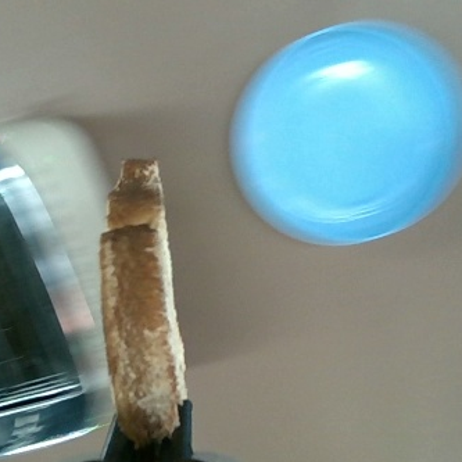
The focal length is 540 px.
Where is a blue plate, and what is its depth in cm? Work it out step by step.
Pixel: (353, 131)
Opposite edges: (351, 24), (351, 243)
Span in pixels = 243 − 24 = 219 px
Real span ≈ 19.9 cm
Distance from the camera = focal length × real span / span in pixels = 540 × 19.9 / 219 = 49.1 cm
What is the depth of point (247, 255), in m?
0.547
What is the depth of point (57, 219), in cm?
39.2
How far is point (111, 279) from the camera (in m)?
0.141
